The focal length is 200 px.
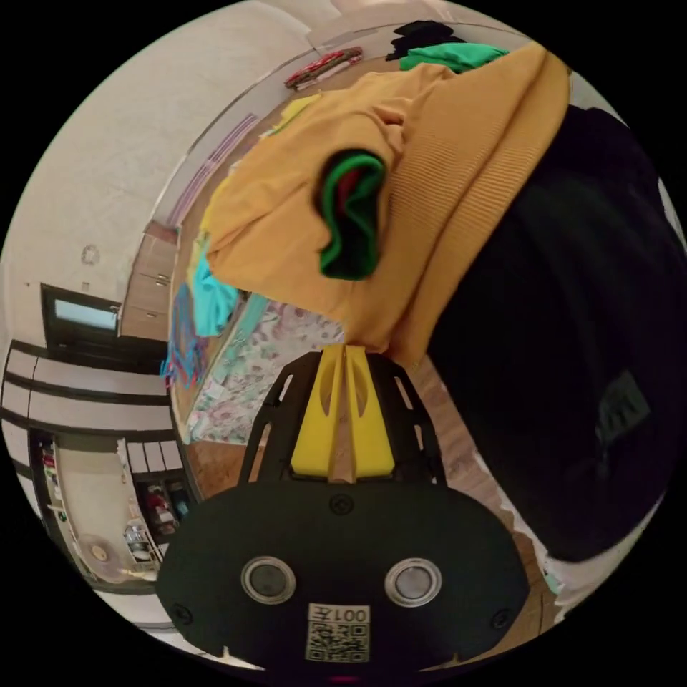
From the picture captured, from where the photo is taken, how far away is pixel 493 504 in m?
0.493

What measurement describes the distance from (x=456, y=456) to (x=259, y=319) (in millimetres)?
738

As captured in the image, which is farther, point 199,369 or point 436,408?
point 436,408

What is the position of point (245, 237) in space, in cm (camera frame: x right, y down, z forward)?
(-14.8, -16.1, 24.3)

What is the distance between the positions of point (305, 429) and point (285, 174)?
0.989ft

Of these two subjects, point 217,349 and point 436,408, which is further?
point 436,408

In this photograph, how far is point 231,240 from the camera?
0.825 ft

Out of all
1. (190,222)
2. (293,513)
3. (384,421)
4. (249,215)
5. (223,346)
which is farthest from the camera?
(190,222)

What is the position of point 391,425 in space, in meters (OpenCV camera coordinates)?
(0.017, 0.030, 0.075)

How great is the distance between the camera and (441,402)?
0.646 meters

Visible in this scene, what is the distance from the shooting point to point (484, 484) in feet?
1.715

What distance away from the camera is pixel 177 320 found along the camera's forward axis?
52.5 cm

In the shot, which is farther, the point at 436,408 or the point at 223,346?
the point at 436,408

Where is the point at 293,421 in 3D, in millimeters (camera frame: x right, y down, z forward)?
(-21, 29, 75)

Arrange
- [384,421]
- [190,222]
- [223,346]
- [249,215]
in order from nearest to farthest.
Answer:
[384,421] < [249,215] < [223,346] < [190,222]

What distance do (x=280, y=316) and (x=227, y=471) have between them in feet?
5.600

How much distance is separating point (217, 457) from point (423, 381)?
184.6 centimetres

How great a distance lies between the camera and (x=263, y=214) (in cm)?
22.0

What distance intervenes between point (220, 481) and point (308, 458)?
6.949ft

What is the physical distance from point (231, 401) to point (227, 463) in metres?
1.373

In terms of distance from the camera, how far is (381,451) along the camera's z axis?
66 mm

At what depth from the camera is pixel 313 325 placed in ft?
1.477

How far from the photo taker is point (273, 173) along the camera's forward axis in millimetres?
208
